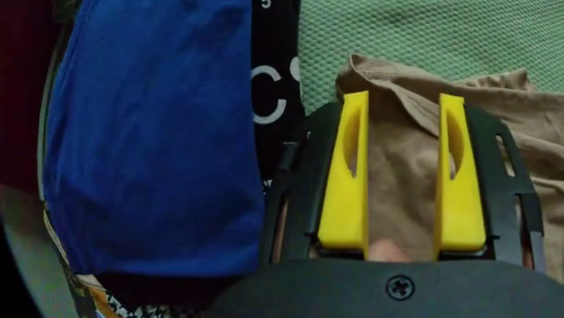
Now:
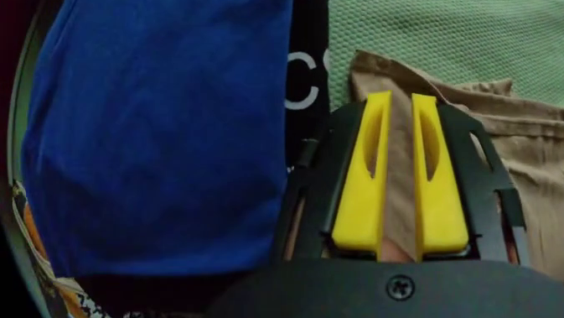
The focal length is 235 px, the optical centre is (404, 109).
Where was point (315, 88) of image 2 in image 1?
[282, 100]
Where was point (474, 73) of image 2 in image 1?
[482, 64]
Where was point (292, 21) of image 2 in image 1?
[252, 35]
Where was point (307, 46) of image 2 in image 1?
[271, 58]
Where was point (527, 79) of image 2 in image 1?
[548, 66]
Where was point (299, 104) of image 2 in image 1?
[267, 118]
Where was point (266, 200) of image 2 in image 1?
[243, 212]
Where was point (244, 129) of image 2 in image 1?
[215, 146]
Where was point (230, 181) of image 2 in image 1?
[209, 194]
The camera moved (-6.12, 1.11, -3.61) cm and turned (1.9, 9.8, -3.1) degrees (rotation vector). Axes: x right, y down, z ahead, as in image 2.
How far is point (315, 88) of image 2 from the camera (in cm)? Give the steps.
Same point in image 1: (282, 100)
Lens distortion: too large to triangulate
Estimated depth ≈ 22.1 cm
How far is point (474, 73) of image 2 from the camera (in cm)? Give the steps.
Same point in image 1: (482, 64)
Lens distortion: small
Without the rotation = (482, 64) rotated by (-1.9, -9.8, 3.1) degrees = (441, 77)
Disparity in x = 441 - 474 = -33 px
Pixels from centre = 441 - 404 = 37 px
Depth = (focal length × move right - pixels from centre × move ahead) / disparity = (235 × (-6.12) - 37 × (-3.61)) / (-33) = (-1438.2 - (-133.57)) / (-33) = -1304.63 / (-33) = 39.5 cm
